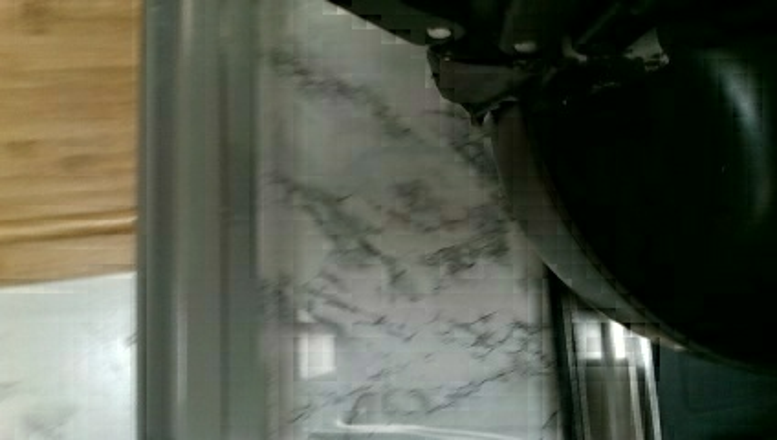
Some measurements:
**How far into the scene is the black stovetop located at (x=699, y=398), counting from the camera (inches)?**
10.2

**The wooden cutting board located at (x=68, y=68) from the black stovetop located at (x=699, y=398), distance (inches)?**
12.1

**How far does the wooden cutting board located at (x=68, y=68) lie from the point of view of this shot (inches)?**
9.1

